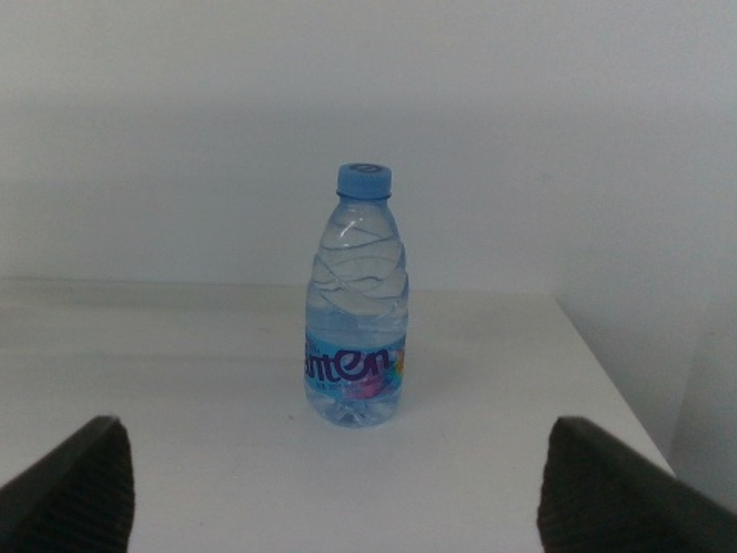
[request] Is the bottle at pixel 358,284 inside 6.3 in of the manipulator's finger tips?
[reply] Nope.
